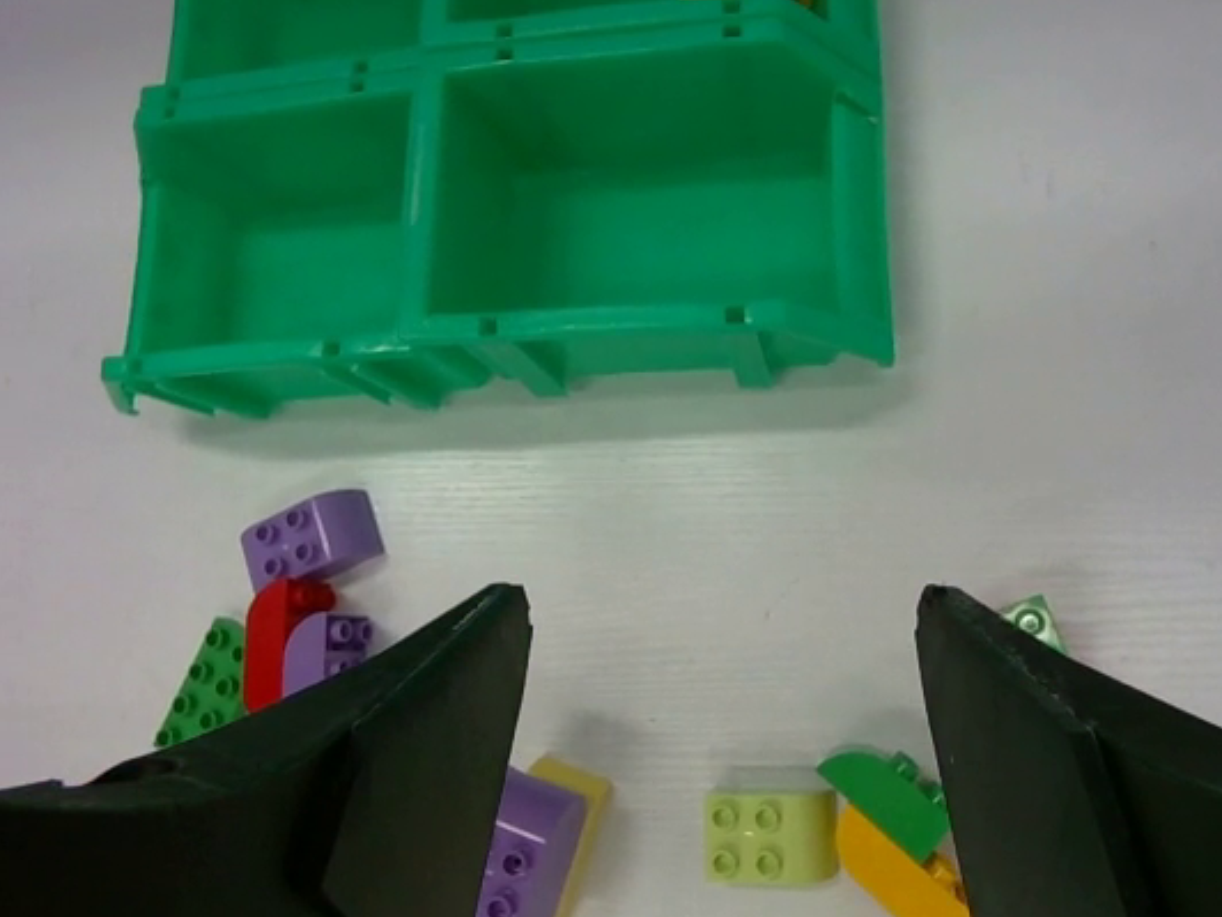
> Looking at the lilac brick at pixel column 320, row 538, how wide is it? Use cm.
About 3.4 cm.
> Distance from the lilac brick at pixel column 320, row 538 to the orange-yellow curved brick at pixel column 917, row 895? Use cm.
About 28.0 cm.
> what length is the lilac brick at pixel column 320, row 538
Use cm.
About 5.7 cm.
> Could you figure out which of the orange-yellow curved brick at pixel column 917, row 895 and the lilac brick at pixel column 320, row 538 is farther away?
The lilac brick.
